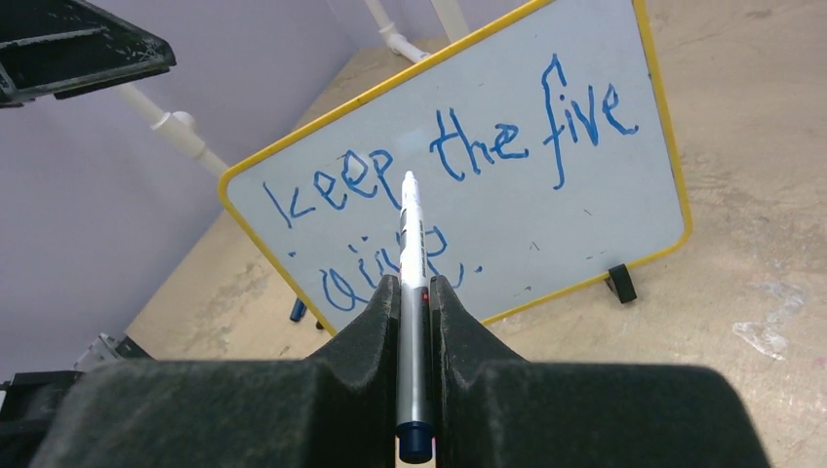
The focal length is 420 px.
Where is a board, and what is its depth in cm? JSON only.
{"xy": [524, 124], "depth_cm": 27.4}
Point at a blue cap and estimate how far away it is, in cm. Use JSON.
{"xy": [414, 433], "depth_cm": 9.1}
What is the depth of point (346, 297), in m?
0.337
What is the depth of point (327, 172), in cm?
28.9
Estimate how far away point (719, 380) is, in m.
0.034
